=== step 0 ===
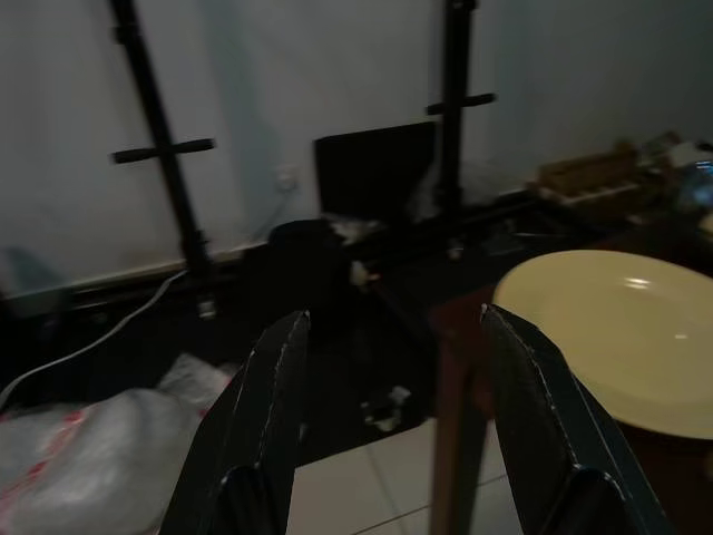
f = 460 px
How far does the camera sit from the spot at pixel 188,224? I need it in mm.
1317
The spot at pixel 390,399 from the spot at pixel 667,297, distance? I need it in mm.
747
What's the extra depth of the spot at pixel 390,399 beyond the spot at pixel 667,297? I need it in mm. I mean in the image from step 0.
660
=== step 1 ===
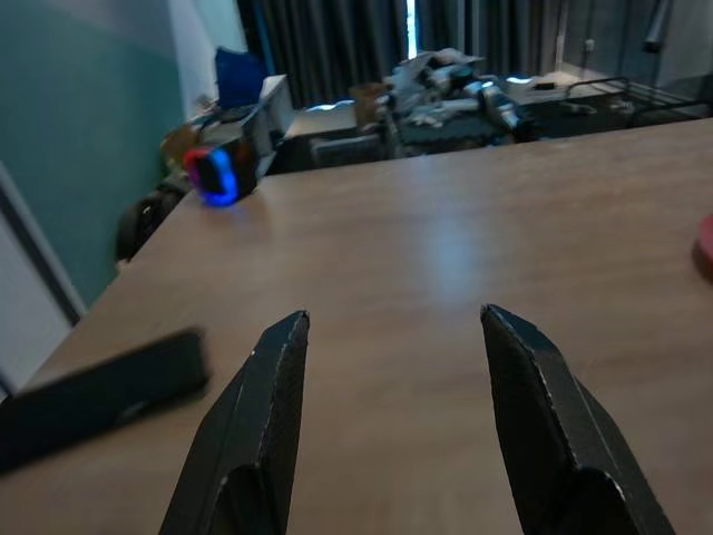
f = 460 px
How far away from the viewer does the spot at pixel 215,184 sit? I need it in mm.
631
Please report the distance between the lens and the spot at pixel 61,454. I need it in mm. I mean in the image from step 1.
287
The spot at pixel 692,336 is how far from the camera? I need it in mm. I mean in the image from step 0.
377
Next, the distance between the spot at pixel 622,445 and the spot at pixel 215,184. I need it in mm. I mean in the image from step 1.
626
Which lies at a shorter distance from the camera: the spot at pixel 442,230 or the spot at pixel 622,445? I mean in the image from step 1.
spot at pixel 622,445
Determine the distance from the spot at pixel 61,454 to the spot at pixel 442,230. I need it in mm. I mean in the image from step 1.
369
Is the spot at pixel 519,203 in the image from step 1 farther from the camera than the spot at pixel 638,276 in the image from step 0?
yes
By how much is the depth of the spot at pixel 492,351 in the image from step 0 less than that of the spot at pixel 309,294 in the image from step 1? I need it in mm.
302
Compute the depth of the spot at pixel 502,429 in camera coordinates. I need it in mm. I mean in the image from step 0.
89
